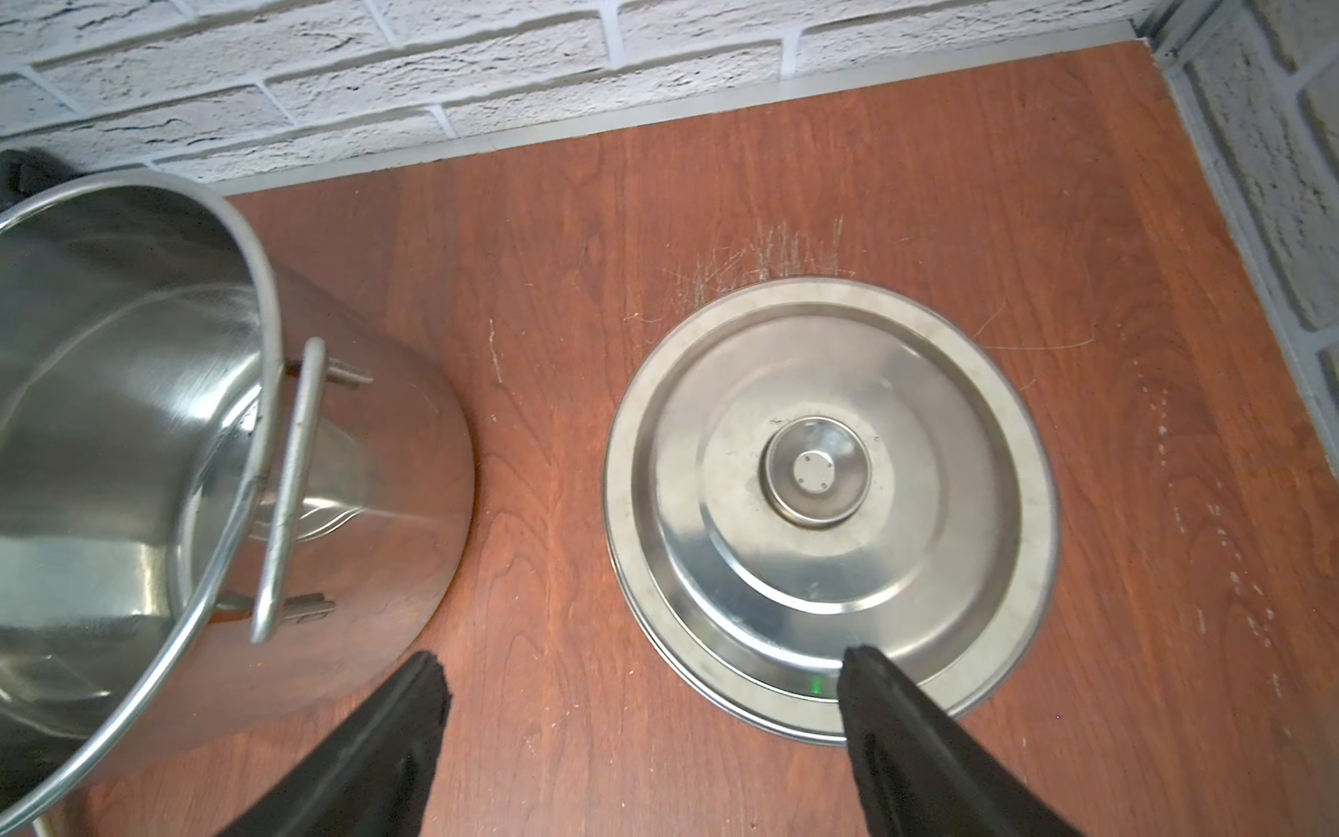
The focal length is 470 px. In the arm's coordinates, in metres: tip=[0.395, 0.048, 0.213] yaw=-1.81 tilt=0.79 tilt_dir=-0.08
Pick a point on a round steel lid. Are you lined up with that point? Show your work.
Round steel lid: pixel (830, 492)
Going straight down, the gripper lands at: (702, 613)
Gap right in the image ≈ 0.072 m
Gap up in the image ≈ 0.060 m
Image right, in the arm's axes = (cos(yaw), sin(yaw)) = (cos(-1.81), sin(-1.81)) = (-0.237, -0.972)
Image up, in the arm's axes = (-sin(yaw), cos(yaw)) = (0.972, -0.237)
Move = gap right * image right + gap up * image up = 0.072 * (-0.237, -0.972) + 0.060 * (0.972, -0.237) = (0.041, -0.084) m
Goal = tip + move = (0.395, 0.048) + (0.041, -0.084) = (0.436, -0.036) m
Distance to move = sqrt(0.041^2 + (-0.084)^2) = 0.093 m
Lined up (within 0.02 m)? 0.093 >= 0.02, so no
